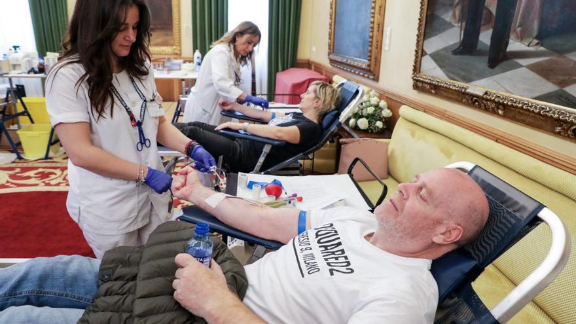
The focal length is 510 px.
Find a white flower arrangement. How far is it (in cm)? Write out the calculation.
Location: (370, 113)
Edges: (361, 129), (378, 95)
Size in pixels = sqrt((378 - 361)**2 + (129 - 95)**2) = 38 px
Physical size ~ 23.9 cm
Depth = focal length * physical size / size in pixels = 510 * 23.9 / 38 = 320.8 cm
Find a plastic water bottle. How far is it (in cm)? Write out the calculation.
Location: (201, 245)
Edges: (199, 222), (202, 264)
Size in pixels = sqrt((202 - 199)**2 + (264 - 222)**2) = 42 px
Physical size ~ 12.0 cm
Depth = focal length * physical size / size in pixels = 510 * 12.0 / 42 = 145.7 cm
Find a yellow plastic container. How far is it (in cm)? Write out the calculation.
Location: (36, 139)
Edges: (18, 130), (57, 150)
Size in pixels = sqrt((57 - 18)**2 + (150 - 130)**2) = 44 px
Physical size ~ 33.8 cm
Depth = focal length * physical size / size in pixels = 510 * 33.8 / 44 = 391.8 cm
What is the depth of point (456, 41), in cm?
244.7
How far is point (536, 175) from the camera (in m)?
1.859
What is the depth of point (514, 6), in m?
2.049
